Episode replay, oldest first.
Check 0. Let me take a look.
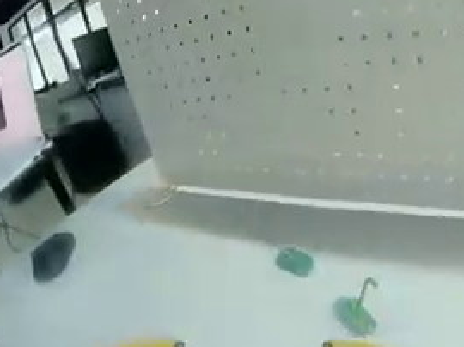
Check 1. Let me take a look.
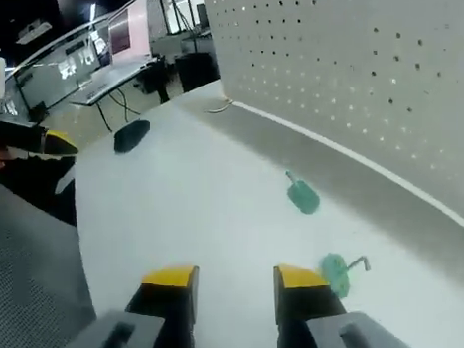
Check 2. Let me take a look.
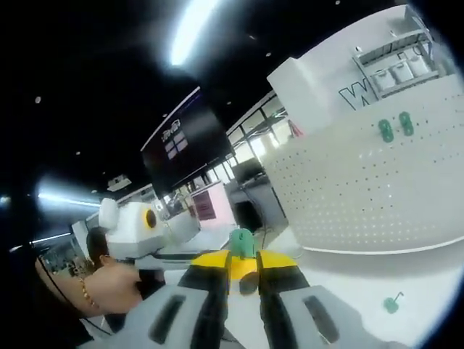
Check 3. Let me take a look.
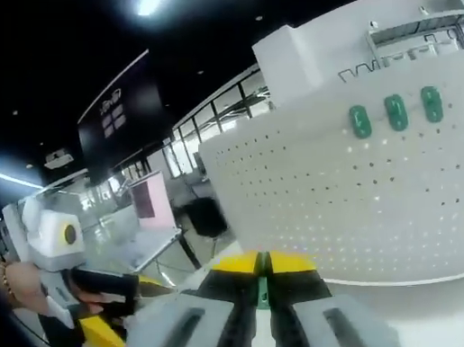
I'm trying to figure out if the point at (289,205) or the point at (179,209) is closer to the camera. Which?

It's the point at (289,205).

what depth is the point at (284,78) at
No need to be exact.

Roughly 244 cm from the viewpoint.

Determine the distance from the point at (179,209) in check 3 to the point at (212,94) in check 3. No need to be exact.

The distance is about 294 cm.

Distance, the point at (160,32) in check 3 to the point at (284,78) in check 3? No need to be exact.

Around 186 cm, point to point.

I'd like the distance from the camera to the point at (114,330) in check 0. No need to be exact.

Roughly 34 cm from the viewpoint.

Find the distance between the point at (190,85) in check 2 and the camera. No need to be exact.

It's about 222 cm away.

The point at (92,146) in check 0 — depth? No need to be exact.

About 261 cm from the camera.

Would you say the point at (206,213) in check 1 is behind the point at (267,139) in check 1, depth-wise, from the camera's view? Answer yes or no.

No

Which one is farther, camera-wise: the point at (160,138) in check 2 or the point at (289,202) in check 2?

The point at (160,138) in check 2, it's more distant.

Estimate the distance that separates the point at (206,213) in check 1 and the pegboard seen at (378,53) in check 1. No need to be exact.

That's roughly 27 cm.

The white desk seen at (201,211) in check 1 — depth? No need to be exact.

25 cm.

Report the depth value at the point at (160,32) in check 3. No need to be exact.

Maybe 183 cm.

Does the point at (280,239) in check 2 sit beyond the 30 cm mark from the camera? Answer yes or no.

Yes

